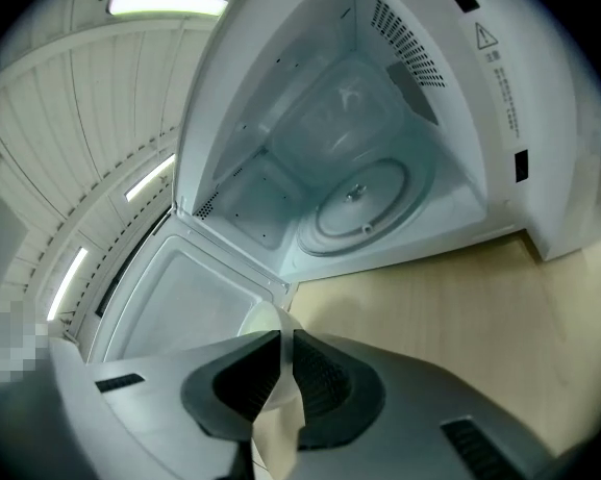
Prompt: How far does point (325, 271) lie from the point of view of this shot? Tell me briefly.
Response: From the viewpoint of this photo, point (325, 271) is 22.4 centimeters away.

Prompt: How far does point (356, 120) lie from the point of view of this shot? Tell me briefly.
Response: From the viewpoint of this photo, point (356, 120) is 26.9 centimeters away.

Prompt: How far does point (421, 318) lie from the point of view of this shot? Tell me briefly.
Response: From the viewpoint of this photo, point (421, 318) is 12.4 centimeters away.

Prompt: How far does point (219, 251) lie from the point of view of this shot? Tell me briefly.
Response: From the viewpoint of this photo, point (219, 251) is 22.9 centimeters away.

